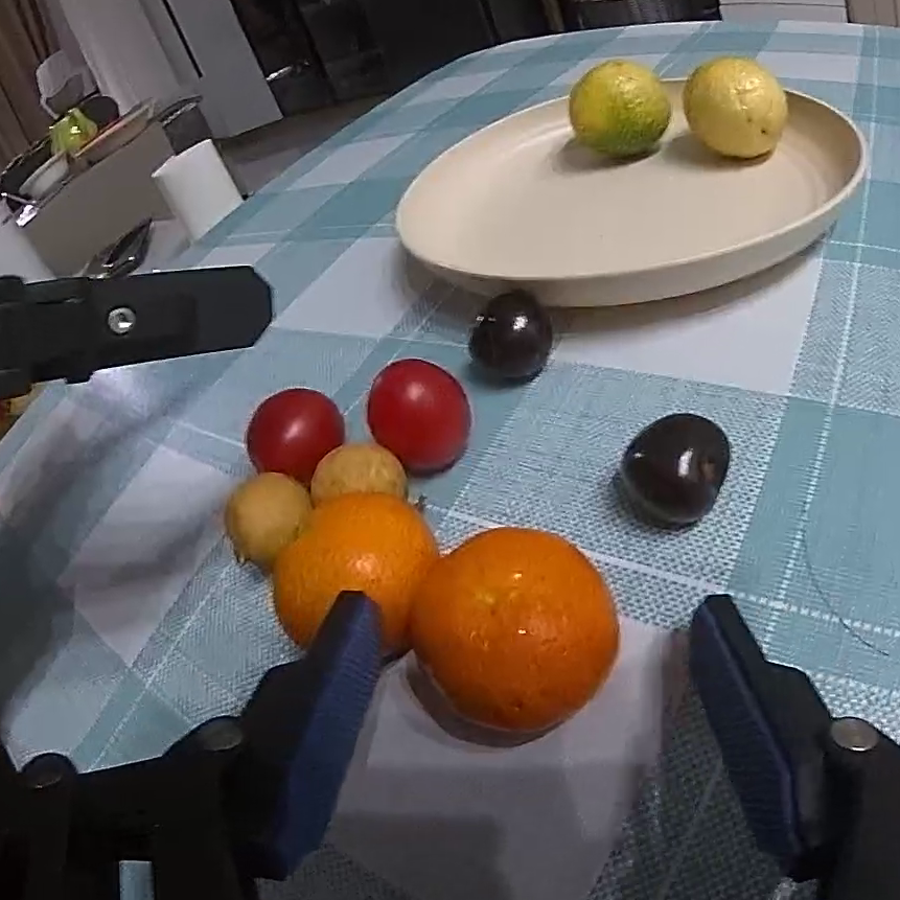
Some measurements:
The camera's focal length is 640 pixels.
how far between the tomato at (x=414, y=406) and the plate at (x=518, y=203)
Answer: ~15.8 cm
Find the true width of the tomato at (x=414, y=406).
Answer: ~3.2 cm
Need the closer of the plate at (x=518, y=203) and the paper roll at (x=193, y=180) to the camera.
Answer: the plate
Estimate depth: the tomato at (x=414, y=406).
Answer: ~16.7 cm
